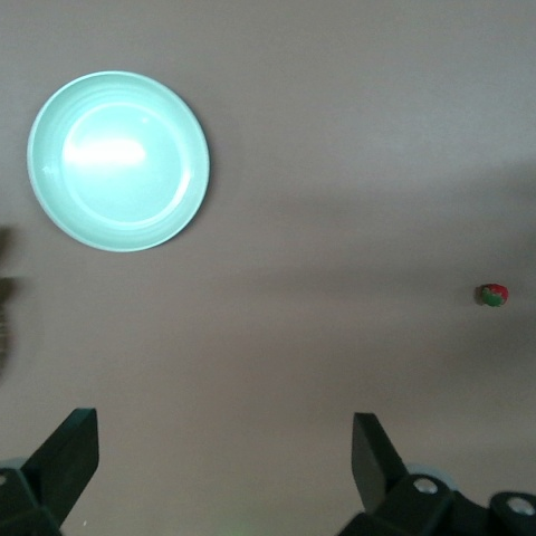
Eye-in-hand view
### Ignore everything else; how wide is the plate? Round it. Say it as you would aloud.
twenty centimetres

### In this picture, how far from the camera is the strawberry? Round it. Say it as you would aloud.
fifty-eight centimetres

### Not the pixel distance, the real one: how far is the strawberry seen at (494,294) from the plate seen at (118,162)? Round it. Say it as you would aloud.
fifty-one centimetres

